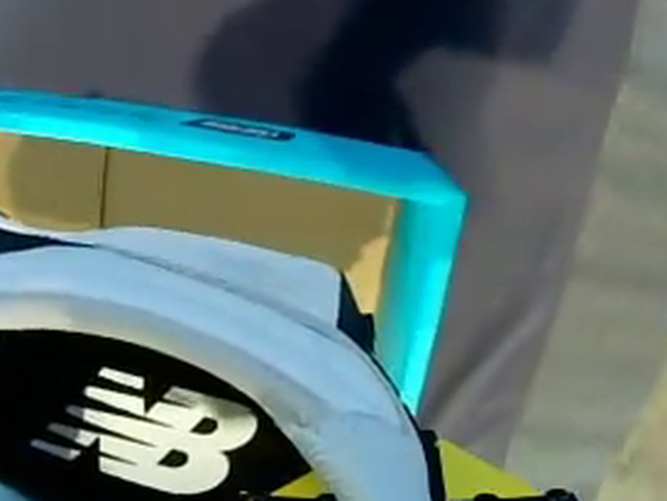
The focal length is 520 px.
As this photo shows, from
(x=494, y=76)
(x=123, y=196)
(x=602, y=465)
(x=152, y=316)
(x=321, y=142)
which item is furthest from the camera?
(x=602, y=465)

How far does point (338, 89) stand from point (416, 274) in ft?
0.508

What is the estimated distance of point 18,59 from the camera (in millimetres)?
323

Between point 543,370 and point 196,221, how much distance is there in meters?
0.282

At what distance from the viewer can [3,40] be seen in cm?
31.9

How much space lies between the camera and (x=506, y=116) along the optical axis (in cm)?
32.1

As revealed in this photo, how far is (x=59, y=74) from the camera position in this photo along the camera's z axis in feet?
1.068

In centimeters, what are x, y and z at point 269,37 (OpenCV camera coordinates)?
(-4.4, -13.7, 31.5)

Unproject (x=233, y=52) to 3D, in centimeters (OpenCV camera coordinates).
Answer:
(-6.9, -12.8, 31.8)

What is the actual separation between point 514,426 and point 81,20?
45.6 centimetres

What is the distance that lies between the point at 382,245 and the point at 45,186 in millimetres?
255

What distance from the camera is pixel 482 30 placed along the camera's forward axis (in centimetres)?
30.6

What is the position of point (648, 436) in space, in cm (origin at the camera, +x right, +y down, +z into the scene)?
(90.3, 55.6, 123.8)

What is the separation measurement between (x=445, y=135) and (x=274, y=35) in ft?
0.428

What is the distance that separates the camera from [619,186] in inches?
13.01

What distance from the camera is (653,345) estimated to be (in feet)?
1.197

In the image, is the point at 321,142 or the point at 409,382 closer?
the point at 409,382

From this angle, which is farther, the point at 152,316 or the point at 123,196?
the point at 123,196

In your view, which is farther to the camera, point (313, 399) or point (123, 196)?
point (123, 196)

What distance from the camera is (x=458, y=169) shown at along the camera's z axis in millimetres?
333

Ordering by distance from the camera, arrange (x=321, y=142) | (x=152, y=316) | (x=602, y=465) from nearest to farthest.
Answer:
(x=152, y=316), (x=321, y=142), (x=602, y=465)

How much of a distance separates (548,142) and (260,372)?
0.307 m

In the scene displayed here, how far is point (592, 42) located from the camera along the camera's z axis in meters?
0.303
